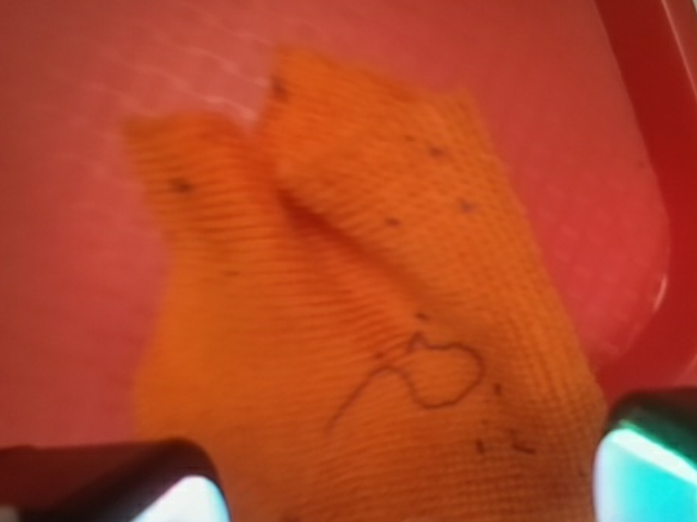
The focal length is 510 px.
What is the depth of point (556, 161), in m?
0.133
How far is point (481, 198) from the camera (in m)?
0.086
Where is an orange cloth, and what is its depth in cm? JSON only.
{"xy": [364, 350], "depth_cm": 9.9}
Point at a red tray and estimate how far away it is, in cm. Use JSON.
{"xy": [95, 20], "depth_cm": 10.5}
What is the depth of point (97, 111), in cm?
10.7
